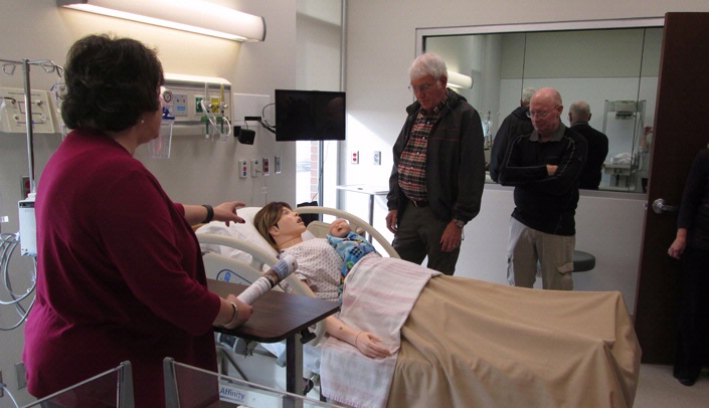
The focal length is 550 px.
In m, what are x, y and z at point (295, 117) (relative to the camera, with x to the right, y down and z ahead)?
(-0.39, -0.57, 3.58)

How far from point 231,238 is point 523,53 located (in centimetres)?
316

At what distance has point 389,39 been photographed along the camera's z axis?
15.3 ft

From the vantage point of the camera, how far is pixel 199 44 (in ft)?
9.71

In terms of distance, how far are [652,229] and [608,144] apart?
1215 millimetres

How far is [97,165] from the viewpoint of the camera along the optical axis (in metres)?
1.11

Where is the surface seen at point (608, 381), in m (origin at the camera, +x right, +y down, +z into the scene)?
(0.74, 0.52, 1.60)

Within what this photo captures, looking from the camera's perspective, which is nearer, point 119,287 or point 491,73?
point 119,287

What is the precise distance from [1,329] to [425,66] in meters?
2.14

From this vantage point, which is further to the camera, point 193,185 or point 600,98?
point 600,98

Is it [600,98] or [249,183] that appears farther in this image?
[600,98]

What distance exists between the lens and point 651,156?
3.03m

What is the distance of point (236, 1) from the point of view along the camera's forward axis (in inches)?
126

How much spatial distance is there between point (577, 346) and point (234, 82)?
2.39m

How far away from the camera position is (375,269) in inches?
87.2

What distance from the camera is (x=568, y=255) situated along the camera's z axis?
3092mm

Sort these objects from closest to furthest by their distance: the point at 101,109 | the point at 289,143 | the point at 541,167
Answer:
the point at 101,109 → the point at 541,167 → the point at 289,143

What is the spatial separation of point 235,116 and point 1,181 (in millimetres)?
1392

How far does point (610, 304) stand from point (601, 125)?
252cm

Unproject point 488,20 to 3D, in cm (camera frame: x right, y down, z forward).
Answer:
(104, -143, 428)

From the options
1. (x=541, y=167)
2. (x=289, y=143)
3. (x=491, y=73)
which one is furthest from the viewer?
(x=491, y=73)

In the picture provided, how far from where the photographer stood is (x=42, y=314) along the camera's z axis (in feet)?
4.05

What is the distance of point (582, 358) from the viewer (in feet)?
5.49
